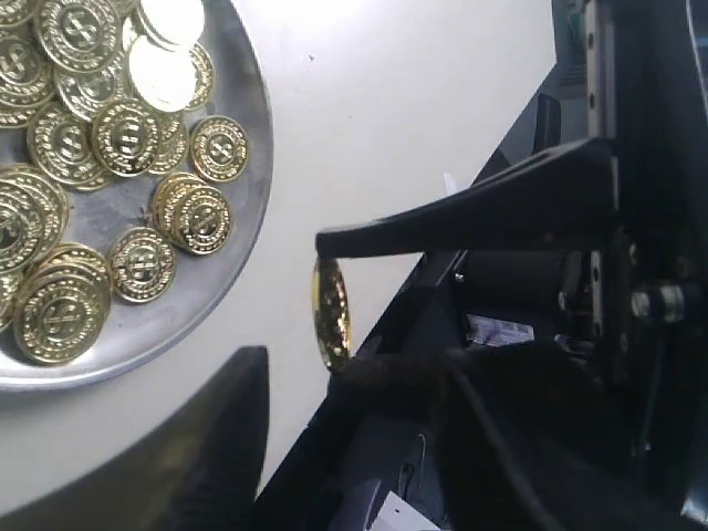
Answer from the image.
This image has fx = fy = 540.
Relative to the camera, is point (435, 302) farther off than point (30, 187)? -> Yep
Looking at this photo, would you say point (438, 128) is nearer to the camera than point (73, 129)? -> Nope
distance camera point (364, 462)
In inches, please. -> 18.7 in
I need to know which is nearer the camera, point (274, 355) or point (90, 284). -> Point (90, 284)
Can you measure point (364, 462) to point (30, 187)? In inches, please. -> 14.4 in
